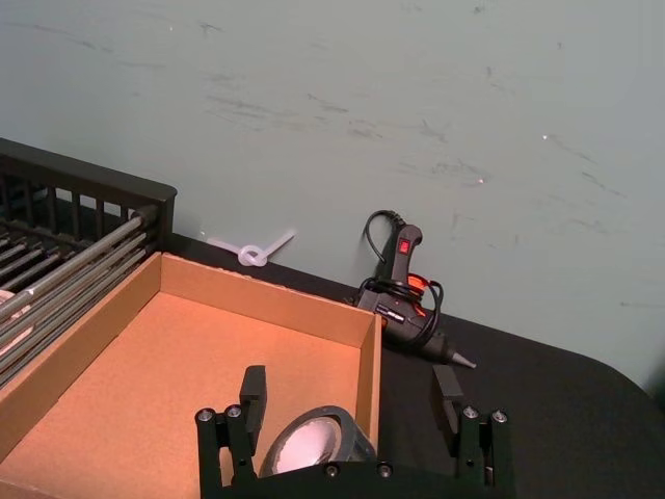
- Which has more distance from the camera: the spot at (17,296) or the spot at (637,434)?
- the spot at (637,434)
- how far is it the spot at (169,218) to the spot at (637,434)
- 443 millimeters
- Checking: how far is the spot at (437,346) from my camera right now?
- 362 millimeters
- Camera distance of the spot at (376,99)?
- 357 millimeters
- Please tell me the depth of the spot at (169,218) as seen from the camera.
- 347 millimeters
